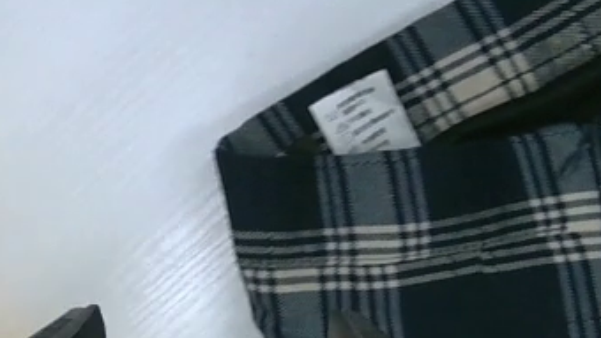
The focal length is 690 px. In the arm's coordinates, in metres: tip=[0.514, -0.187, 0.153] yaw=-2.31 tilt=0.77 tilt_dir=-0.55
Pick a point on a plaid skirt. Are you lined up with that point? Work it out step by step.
Plaid skirt: pixel (598, 271)
Where the gripper would land if lowered vertically: (273, 243)
Error right in the picture ≈ 0.118 m
Error up in the picture ≈ -0.012 m
Picture right, in the arm's axes = (cos(yaw), sin(yaw)) = (cos(-2.31), sin(-2.31)) = (-0.674, -0.739)
Picture up, in the arm's axes = (-sin(yaw), cos(yaw)) = (0.739, -0.674)
Move = error right · picture right + error up · picture up = 0.118 · (-0.674, -0.739) + (-0.012) · (0.739, -0.674) = (-0.088, -0.079) m
Target = tip + move = (0.514, -0.187) + (-0.088, -0.079) = (0.426, -0.266) m
Length of the move = √((-0.088)² + (-0.079)²) = 0.118 m
Lined up (within 0.02 m)? 0.118 ≥ 0.02, so no
